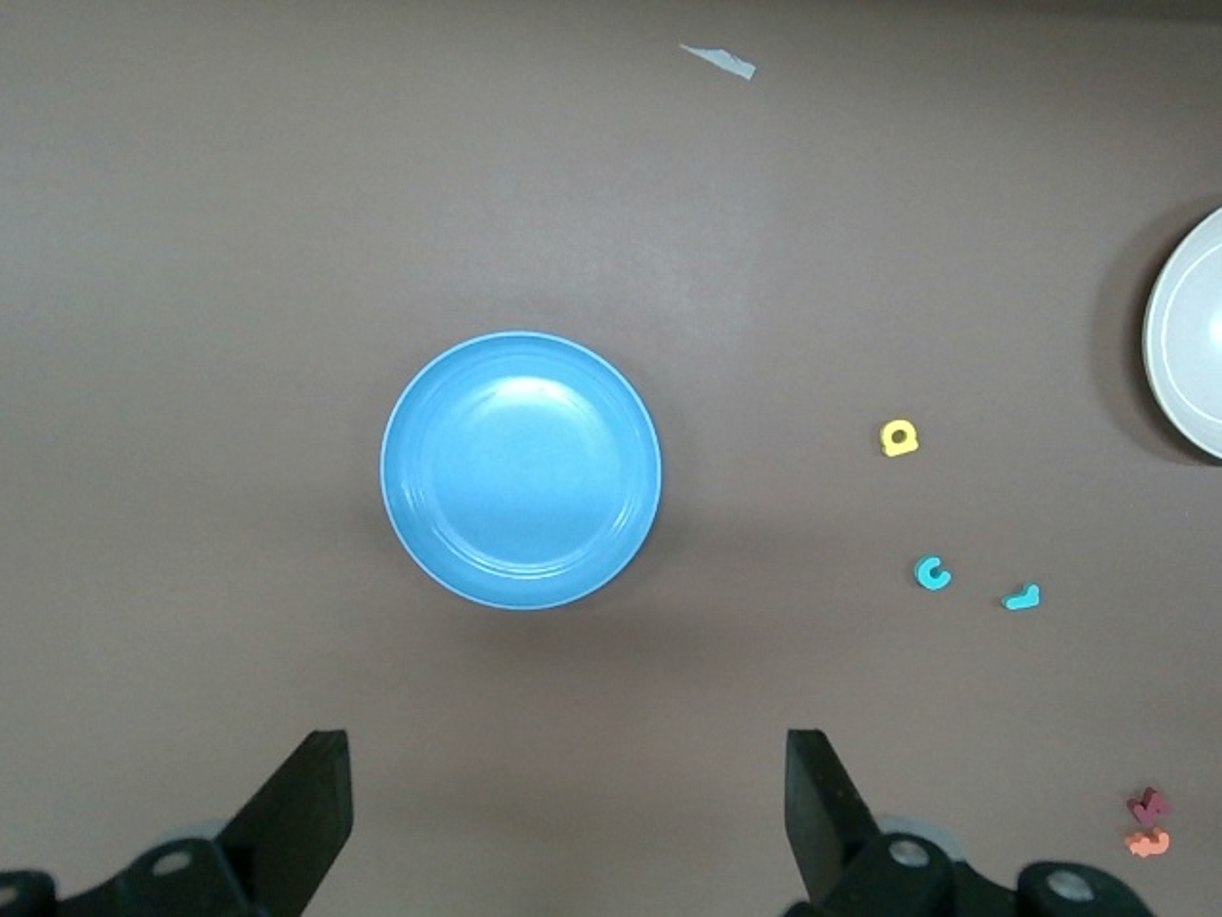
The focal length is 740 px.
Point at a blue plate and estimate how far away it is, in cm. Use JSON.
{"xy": [520, 447], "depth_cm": 53.7}
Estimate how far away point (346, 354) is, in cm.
53.5
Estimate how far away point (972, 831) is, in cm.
58.3
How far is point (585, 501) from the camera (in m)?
0.541
